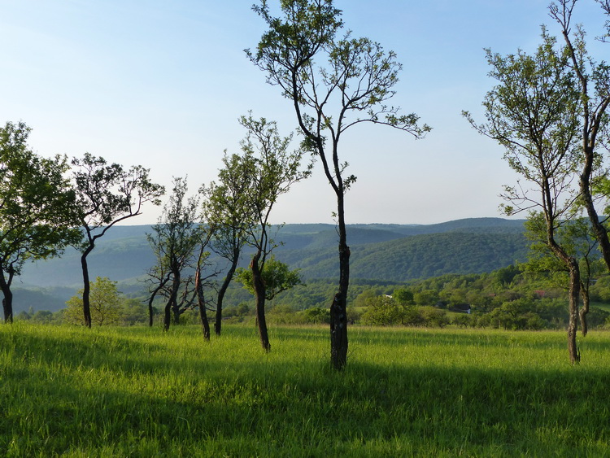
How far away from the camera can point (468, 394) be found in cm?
1123

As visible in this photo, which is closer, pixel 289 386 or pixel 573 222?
pixel 289 386

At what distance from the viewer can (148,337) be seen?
21844 mm

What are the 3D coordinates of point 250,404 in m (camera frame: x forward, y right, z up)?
(9.80, -1.24, -4.02)

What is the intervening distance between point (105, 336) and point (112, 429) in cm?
1101

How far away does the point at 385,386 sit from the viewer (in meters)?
11.4

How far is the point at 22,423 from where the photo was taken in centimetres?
816

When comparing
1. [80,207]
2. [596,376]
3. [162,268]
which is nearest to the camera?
[596,376]

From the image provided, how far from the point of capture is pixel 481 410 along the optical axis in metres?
10.5

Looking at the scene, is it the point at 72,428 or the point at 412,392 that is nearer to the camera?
the point at 72,428

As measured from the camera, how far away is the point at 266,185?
21.1m

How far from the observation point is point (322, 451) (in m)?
7.80

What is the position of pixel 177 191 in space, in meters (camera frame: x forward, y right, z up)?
(33.19, -9.85, 2.89)

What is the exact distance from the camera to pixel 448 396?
11055mm

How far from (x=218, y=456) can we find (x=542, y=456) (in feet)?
19.4

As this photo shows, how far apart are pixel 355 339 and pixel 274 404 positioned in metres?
15.4

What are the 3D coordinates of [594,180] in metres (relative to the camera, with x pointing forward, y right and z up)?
(17.70, 11.97, 2.01)

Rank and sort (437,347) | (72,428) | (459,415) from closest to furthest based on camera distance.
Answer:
(72,428) < (459,415) < (437,347)

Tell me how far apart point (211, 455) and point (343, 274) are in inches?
265

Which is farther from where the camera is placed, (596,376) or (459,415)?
(596,376)

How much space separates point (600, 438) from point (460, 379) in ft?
12.1

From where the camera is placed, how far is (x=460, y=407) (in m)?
10.4

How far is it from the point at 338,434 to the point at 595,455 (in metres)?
4.71
